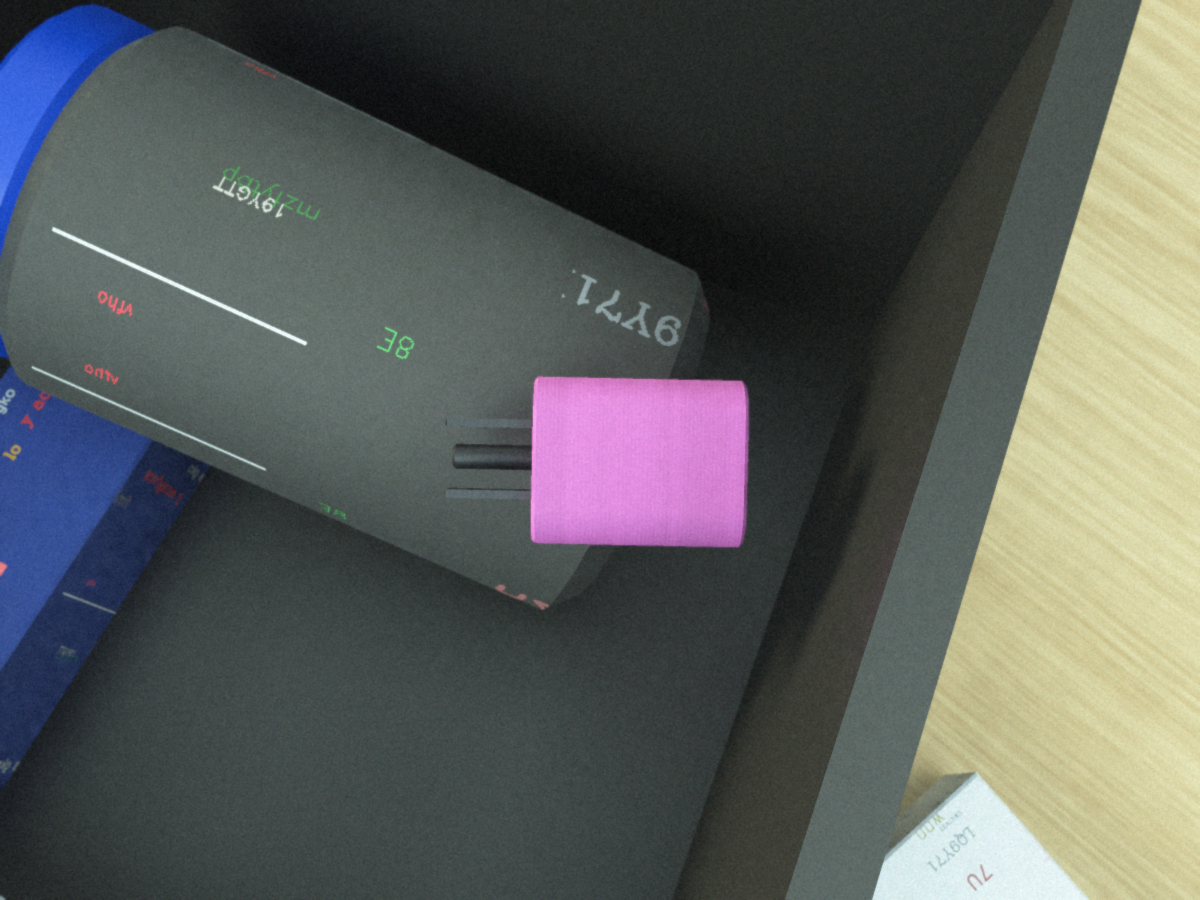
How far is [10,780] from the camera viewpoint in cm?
30.2

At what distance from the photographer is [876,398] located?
0.808 feet

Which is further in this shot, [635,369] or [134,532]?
[134,532]

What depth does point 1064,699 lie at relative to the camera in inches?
12.19

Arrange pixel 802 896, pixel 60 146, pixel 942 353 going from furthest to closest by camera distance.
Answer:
pixel 60 146, pixel 942 353, pixel 802 896

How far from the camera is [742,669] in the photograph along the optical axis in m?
0.310

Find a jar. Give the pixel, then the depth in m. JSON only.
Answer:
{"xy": [307, 289], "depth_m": 0.223}

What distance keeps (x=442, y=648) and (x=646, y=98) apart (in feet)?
0.502

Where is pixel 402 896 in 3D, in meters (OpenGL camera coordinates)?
(-0.051, -0.114, -0.293)

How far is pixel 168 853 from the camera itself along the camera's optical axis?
297 millimetres

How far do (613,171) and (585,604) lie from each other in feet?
0.385

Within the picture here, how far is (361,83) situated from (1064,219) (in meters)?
0.210

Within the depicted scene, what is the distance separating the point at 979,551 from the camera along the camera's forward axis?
0.322 metres

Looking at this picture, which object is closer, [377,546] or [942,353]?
[942,353]

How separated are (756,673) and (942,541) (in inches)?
5.81

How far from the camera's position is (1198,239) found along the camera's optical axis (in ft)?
1.148

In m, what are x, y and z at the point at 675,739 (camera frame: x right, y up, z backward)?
(0.020, -0.077, -0.304)

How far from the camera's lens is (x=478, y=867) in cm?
29.5
